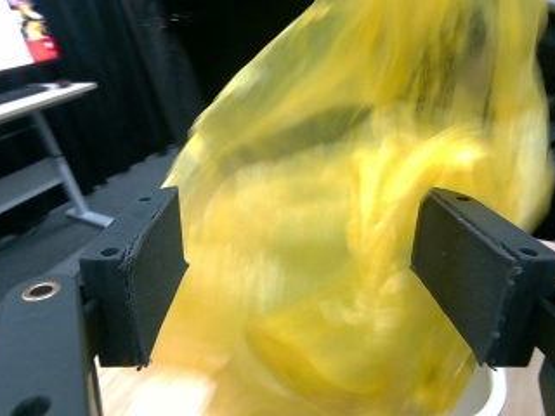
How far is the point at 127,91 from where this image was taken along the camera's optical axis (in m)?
2.48

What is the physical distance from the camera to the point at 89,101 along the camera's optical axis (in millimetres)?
2265

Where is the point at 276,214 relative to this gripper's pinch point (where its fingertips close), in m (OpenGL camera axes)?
(-0.008, 0.000, -0.021)

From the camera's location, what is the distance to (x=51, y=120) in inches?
81.64

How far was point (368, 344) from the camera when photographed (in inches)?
4.33

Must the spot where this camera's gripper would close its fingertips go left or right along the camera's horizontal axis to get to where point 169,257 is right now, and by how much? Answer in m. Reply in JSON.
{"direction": "left", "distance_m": 0.035}

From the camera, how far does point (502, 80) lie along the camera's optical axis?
100mm

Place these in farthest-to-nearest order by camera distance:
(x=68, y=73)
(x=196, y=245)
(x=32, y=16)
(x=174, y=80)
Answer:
(x=68, y=73), (x=32, y=16), (x=174, y=80), (x=196, y=245)

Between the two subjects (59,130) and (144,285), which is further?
(59,130)

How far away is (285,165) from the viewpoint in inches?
5.36

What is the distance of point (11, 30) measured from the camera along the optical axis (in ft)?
5.49

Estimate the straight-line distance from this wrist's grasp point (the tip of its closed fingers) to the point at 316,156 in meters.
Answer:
0.03

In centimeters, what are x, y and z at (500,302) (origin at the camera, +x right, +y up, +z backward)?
(4.3, -1.8, -7.2)

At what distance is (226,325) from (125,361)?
0.220 feet

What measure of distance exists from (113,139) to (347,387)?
2.64 m

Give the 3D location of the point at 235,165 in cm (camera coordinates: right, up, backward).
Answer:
(-1.6, 1.6, -14.3)

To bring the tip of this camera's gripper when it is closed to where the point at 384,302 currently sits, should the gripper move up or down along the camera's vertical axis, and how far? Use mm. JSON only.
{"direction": "down", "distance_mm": 25}

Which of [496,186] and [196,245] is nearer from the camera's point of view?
[496,186]

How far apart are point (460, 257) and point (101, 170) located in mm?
2640

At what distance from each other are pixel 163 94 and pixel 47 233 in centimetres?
109.8

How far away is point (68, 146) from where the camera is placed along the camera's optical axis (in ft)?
7.21

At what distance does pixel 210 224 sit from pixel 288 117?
51 mm

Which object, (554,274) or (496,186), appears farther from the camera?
(496,186)

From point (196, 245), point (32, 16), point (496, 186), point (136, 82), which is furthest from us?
point (136, 82)

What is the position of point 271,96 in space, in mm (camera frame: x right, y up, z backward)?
(-2, 39, -131)

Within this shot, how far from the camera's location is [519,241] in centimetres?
7.4

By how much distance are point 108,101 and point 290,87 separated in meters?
2.58
